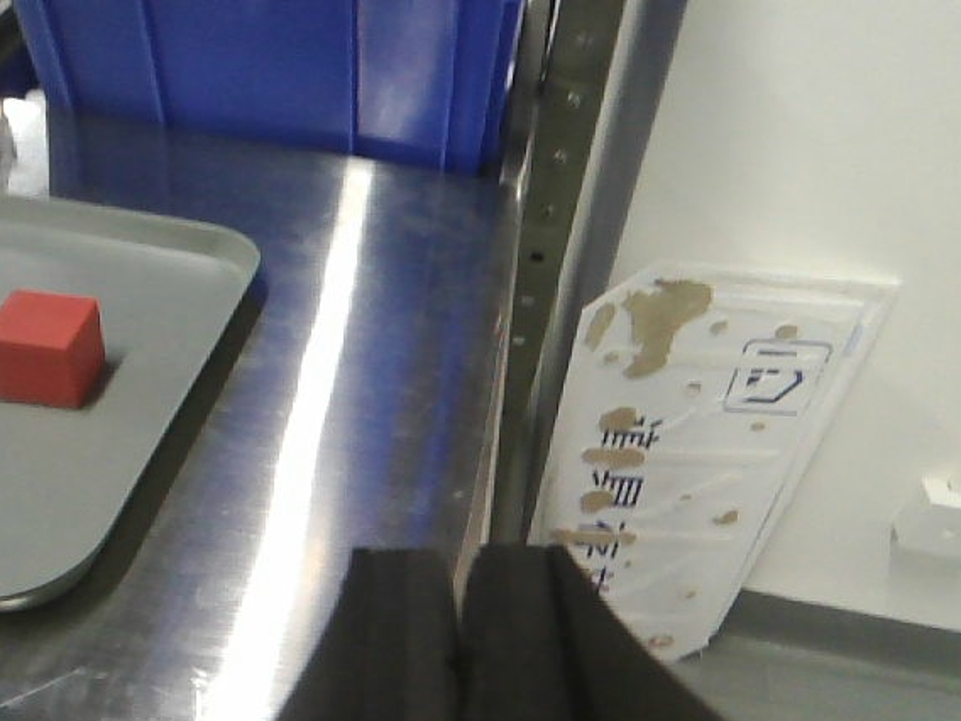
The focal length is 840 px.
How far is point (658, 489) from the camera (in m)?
0.99
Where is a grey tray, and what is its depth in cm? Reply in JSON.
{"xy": [24, 486], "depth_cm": 32.3}
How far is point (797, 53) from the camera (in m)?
0.72
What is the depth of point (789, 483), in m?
0.99
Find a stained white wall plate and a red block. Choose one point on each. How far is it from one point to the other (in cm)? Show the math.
Stained white wall plate: pixel (713, 373), depth ~ 88.9 cm
Red block: pixel (43, 347), depth ~ 33.6 cm
Gap across the image ~ 43.4 cm
Depth gap = 88.9 - 33.6 = 55.3 cm
Straight-line distance = sqrt(gap across the image**2 + depth gap**2) = sqrt(43.4**2 + 55.3**2) = 70.3 cm
